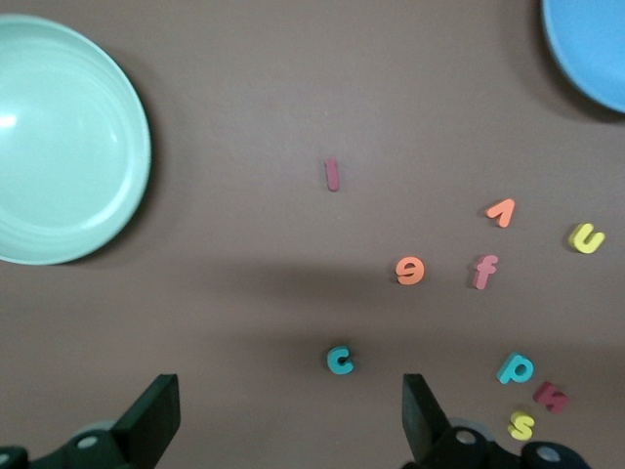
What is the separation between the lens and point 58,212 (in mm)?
330

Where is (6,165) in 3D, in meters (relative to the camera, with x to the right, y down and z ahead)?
(-0.268, -0.063, 0.325)

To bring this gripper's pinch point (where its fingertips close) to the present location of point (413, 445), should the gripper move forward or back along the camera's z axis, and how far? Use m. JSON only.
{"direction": "back", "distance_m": 0.032}

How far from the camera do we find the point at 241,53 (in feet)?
1.07

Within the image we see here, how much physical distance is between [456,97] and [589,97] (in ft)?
0.39

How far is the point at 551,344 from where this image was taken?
357mm

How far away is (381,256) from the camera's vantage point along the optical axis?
34.6 cm

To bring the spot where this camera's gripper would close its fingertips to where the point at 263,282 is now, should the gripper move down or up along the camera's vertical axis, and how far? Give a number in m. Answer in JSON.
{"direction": "up", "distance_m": 0.022}

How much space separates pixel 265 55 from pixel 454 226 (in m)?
0.23

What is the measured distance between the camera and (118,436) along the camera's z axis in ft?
0.37

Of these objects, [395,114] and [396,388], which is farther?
[396,388]

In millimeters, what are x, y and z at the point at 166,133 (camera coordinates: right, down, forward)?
(-131, -92, 331)

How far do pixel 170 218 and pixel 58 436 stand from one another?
238 mm

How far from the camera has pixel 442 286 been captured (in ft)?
1.15

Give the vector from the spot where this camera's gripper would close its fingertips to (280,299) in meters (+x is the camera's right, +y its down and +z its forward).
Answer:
(-0.022, -0.006, 0.184)

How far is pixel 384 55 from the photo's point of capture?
1.072 ft

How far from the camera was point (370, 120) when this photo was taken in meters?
0.33

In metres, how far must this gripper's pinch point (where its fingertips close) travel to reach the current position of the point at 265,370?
0.20

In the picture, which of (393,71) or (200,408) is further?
(200,408)

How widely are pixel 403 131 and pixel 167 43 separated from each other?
8.60 inches

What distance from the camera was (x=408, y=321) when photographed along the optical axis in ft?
1.16

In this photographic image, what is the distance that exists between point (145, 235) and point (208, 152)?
0.09m

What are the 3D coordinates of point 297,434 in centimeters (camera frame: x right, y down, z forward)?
(-1.8, 18.8, 36.3)

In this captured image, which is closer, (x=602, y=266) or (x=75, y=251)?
(x=75, y=251)

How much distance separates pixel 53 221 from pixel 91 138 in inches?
3.19
